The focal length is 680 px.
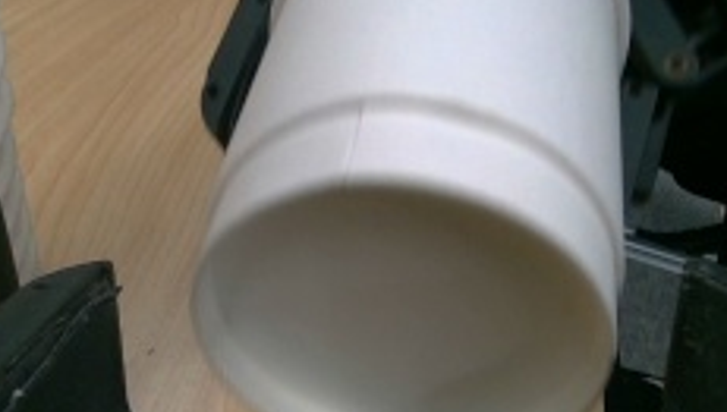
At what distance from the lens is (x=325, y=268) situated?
0.099 m

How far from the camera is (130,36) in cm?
39.7

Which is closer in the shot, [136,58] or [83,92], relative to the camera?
[83,92]

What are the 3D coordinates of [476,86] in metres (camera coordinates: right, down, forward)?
(0.016, -0.017, 0.099)

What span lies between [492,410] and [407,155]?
0.046 meters

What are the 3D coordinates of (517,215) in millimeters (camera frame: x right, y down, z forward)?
(20, 1, 89)

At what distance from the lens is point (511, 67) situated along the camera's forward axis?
0.104 m

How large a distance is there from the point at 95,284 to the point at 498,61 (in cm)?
6.6

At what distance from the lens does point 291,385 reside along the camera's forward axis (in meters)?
0.112

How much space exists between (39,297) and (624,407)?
0.874 ft

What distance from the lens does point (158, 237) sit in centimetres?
28.3

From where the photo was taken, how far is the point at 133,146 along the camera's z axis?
32.3cm

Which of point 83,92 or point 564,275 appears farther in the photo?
point 83,92

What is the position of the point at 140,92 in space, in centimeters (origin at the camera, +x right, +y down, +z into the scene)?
(-11.8, -6.0, 35.7)

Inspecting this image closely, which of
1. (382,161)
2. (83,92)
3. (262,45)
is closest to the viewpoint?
(382,161)

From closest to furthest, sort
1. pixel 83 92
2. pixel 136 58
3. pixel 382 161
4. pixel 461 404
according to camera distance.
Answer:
1. pixel 382 161
2. pixel 461 404
3. pixel 83 92
4. pixel 136 58

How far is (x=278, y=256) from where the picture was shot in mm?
97

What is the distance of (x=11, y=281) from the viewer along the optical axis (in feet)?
0.486

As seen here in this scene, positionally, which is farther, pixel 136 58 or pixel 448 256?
pixel 136 58

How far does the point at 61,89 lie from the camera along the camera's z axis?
343 mm

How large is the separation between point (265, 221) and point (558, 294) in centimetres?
4.1

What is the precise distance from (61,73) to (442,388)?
1.033ft
